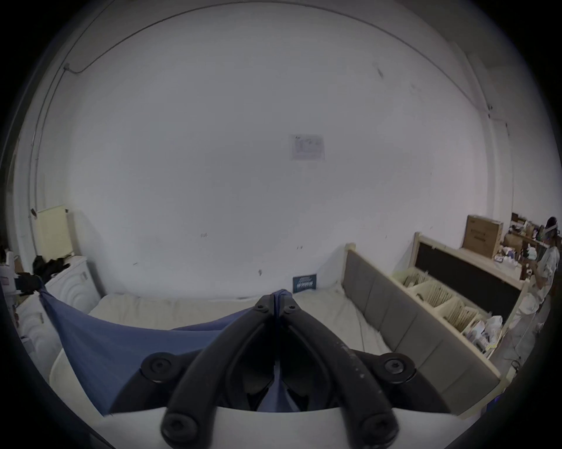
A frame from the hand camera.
Can you tell me whether pixel (357, 332) or pixel (217, 139) is closer to the camera? Tell me briefly. -> Pixel (357, 332) is the nearer one.
How far off is pixel (406, 259) from whoever took this picture (cm)? Tell me briefly. -> It's roughly 128.4 cm from the lens.
From where the camera stands, is pixel (200, 136) or pixel (347, 215) closer? Tell me briefly. -> Pixel (200, 136) is nearer the lens.
For pixel (248, 281) and pixel (246, 160), which is farther from the camera? Tell me briefly. -> Pixel (248, 281).
How far is pixel (357, 332) to pixel (406, 259) (cm)? Tell me briefly. -> They're about 104.4 cm apart.
